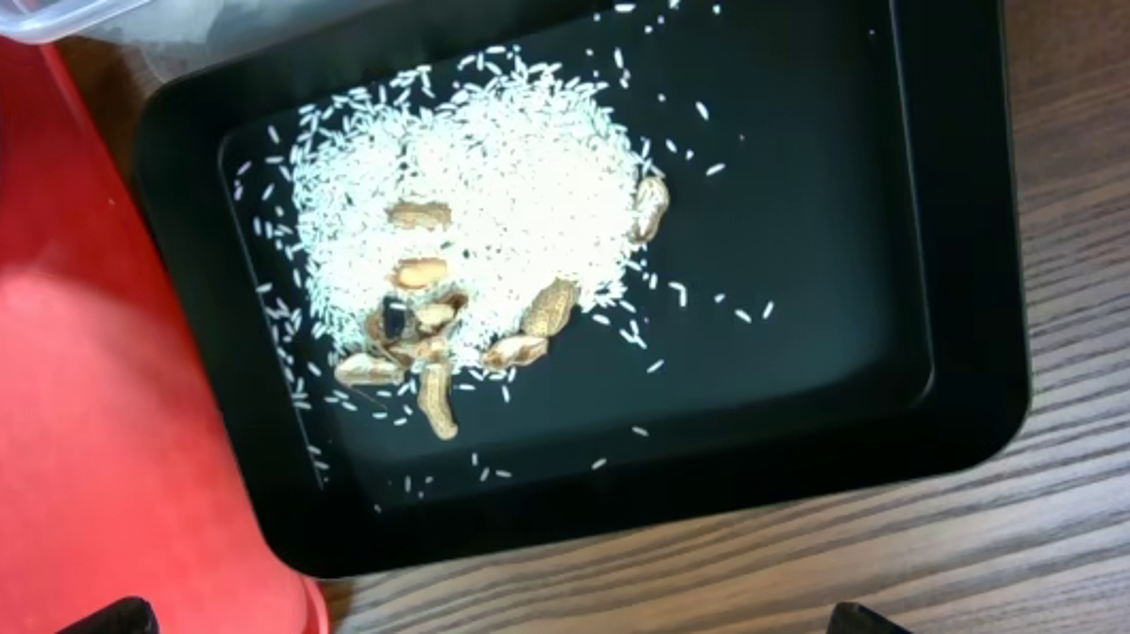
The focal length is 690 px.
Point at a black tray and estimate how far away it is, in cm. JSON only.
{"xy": [879, 426], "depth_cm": 25.9}
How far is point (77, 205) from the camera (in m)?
0.283
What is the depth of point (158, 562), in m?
0.323
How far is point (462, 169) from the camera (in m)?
0.256
